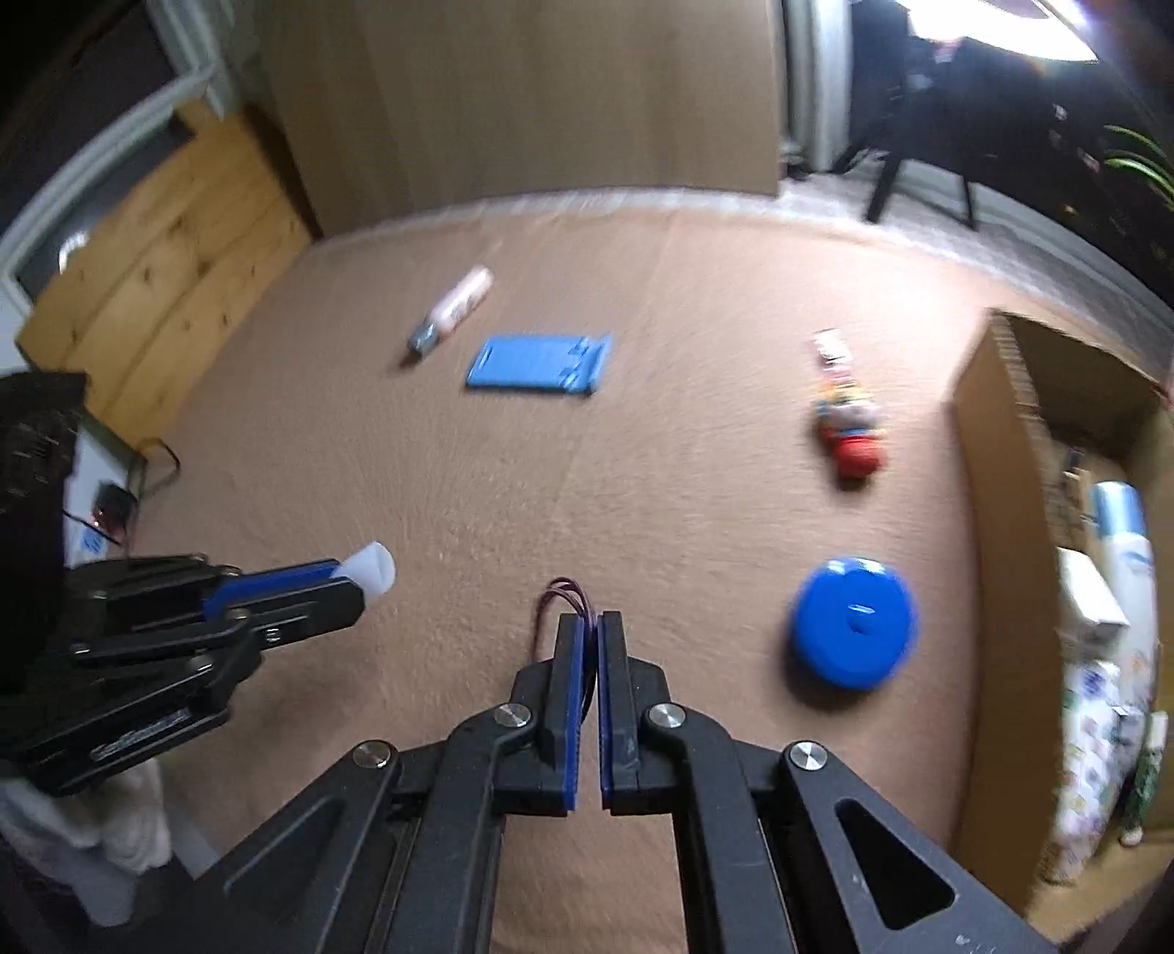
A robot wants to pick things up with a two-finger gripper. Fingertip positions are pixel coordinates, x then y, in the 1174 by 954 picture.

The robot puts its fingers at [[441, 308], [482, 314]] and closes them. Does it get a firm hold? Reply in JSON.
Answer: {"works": true}

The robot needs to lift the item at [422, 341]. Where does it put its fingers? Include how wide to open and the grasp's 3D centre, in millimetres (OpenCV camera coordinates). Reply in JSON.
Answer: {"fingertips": [[405, 330], [449, 360]], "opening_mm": 63, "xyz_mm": [-107, -107, 269]}

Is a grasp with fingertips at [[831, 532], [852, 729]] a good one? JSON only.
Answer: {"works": true}

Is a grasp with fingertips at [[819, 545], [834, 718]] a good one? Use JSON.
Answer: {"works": true}

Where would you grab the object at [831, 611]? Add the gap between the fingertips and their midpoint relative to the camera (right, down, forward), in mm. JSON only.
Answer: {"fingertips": [[807, 549], [887, 705]], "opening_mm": 72, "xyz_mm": [99, 45, 148]}

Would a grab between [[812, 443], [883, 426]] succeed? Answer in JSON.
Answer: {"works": true}

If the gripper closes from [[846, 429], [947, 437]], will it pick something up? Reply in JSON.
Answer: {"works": false, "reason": "finger_hits_object"}

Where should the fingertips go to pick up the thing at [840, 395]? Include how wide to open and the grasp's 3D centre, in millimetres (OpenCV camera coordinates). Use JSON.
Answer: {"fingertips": [[804, 443], [890, 426]], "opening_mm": 49, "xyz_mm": [120, -34, 182]}

